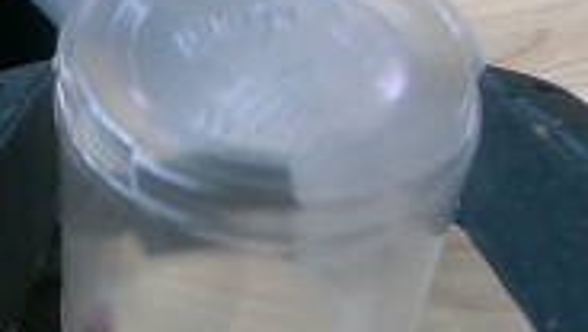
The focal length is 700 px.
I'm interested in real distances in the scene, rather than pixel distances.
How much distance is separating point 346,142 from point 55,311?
0.401ft

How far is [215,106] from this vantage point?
0.078m

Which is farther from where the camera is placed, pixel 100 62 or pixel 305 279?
pixel 305 279

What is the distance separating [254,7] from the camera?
0.090m

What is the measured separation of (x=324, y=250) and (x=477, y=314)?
133mm

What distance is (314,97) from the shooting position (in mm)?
82

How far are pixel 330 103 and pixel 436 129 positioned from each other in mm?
12

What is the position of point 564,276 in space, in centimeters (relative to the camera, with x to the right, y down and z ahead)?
(3.0, 1.2, 8.5)

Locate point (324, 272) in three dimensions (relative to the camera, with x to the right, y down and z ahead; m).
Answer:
(0.004, 0.014, 0.100)

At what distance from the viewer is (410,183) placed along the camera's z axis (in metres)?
0.079

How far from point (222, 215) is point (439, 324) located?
16.0 cm

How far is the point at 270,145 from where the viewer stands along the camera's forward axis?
7.4 cm

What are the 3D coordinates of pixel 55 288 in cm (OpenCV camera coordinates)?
(-5.8, 3.0, 16.7)

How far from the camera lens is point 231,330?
104mm

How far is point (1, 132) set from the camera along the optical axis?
0.259 ft

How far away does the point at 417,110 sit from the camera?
0.275 ft

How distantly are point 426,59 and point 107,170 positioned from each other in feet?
0.138

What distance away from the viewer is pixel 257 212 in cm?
7.4

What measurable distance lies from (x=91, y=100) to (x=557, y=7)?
228mm
